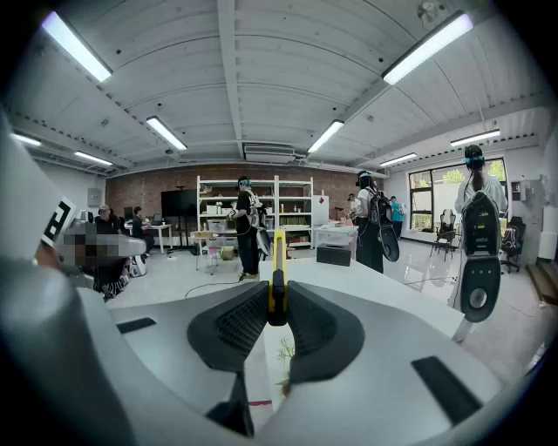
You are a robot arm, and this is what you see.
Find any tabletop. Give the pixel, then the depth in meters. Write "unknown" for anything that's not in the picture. <349, 282>, 0.53 m
